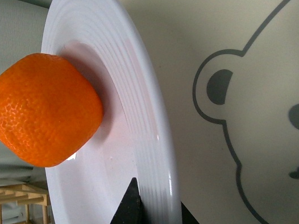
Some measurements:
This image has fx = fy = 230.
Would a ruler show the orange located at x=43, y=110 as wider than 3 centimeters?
yes

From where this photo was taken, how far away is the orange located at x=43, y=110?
12.3 centimeters

